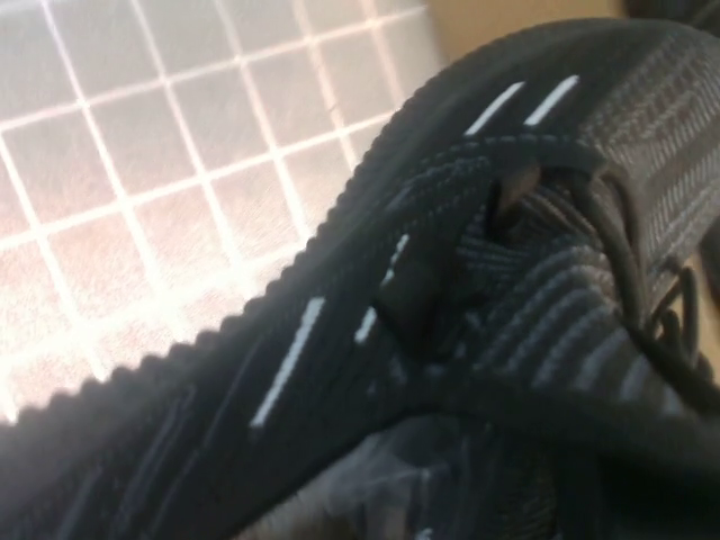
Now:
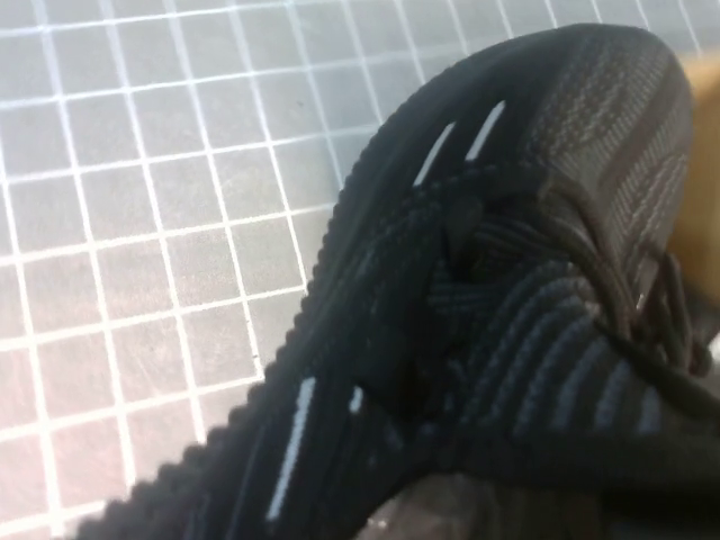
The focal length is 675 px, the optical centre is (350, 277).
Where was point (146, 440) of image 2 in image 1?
[232, 209]
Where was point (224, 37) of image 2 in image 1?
out of view
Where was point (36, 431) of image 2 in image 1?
[113, 208]
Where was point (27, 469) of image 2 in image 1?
[113, 250]
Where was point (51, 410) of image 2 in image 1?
[123, 184]
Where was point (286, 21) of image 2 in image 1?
out of view
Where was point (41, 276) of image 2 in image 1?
[71, 28]
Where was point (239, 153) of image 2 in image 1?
out of view
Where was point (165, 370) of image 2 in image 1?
[236, 132]
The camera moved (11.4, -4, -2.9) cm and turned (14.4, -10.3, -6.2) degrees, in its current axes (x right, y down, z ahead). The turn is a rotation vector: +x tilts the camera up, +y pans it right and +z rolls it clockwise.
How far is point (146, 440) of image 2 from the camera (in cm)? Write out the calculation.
Match in image 1: (232, 209)
Lens distortion: small
Without the rotation = (232, 209) rotated by (-14.4, 10.3, 6.2) degrees = (353, 374)
Disparity in x = 353 − 146 = 207 px
Pixels from centre = 353 − 350 = 3 px
Depth = (focal length × move right − pixels from centre × move ahead) / disparity = (675 × 11.4 − 3 × (-2.9)) / 207 = (7695 − (-8.7)) / 207 = 7703.7 / 207 = 37.2 cm
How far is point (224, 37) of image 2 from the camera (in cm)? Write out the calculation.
Match in image 1: out of view, so can't triangulate
Estimated depth ≈ 44.9 cm
